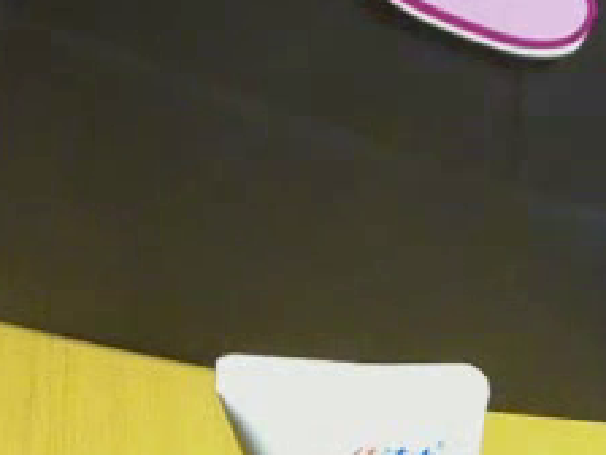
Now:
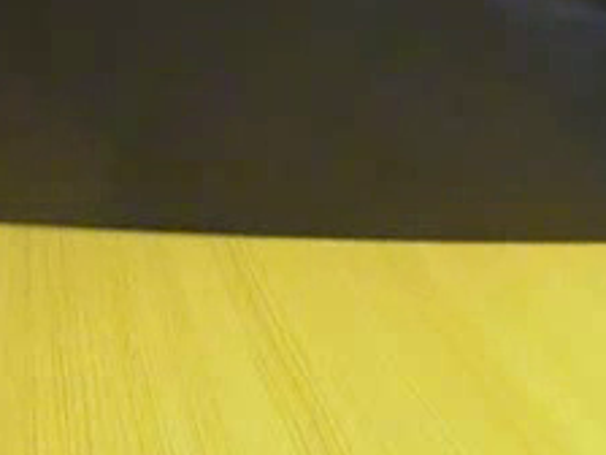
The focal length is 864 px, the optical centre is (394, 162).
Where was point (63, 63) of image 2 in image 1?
[102, 196]
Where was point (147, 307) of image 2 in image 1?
[137, 434]
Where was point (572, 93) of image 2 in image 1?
[578, 287]
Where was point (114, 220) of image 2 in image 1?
[120, 340]
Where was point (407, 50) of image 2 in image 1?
[430, 231]
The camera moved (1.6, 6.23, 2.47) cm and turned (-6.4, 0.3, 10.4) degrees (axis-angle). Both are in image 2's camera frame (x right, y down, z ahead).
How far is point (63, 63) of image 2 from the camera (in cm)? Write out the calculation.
Match in image 1: (102, 196)
Lens distortion: too large to triangulate
Depth by eye: about 46.4 cm
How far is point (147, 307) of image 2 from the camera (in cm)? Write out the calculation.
Match in image 1: (137, 434)
Lens distortion: too large to triangulate
Depth by eye: about 48.5 cm
